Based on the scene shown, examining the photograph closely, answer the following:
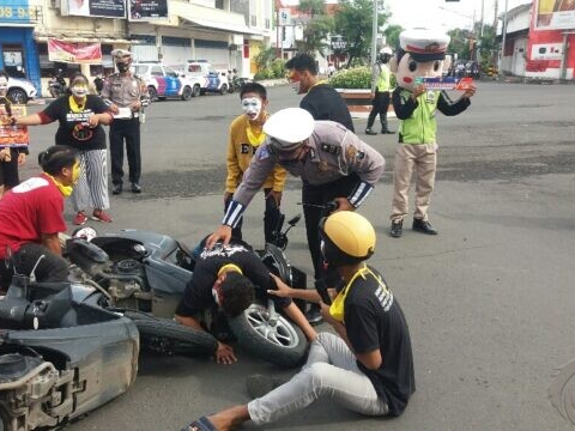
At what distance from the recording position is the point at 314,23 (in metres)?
57.7

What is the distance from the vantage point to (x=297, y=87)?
5.12 metres

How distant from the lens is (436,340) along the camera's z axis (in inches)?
158

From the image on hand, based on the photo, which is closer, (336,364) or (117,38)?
(336,364)

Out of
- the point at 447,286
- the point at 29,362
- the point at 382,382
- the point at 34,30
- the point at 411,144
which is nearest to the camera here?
the point at 29,362

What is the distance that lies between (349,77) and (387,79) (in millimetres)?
3553

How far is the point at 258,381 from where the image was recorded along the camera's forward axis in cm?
326

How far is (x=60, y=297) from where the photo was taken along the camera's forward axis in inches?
121

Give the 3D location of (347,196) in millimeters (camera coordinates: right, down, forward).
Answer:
(423, -130, 4221)

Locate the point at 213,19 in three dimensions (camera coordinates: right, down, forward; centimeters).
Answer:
(-551, -1462, 4425)

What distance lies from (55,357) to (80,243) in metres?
1.24

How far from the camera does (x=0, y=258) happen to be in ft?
12.6

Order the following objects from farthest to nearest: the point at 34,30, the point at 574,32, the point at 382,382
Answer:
the point at 574,32
the point at 34,30
the point at 382,382

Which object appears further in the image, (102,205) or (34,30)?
(34,30)

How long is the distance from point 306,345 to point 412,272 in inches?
76.1

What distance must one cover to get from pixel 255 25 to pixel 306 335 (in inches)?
2243

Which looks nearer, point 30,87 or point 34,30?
point 30,87

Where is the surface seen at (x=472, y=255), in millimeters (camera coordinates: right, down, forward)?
(1746, 380, 5757)

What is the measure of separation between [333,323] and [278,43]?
61.4 m

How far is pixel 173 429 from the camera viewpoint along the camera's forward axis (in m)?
3.02

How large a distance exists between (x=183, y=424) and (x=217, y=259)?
0.92 m

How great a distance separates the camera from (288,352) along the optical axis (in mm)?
3501

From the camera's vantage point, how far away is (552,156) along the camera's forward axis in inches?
434
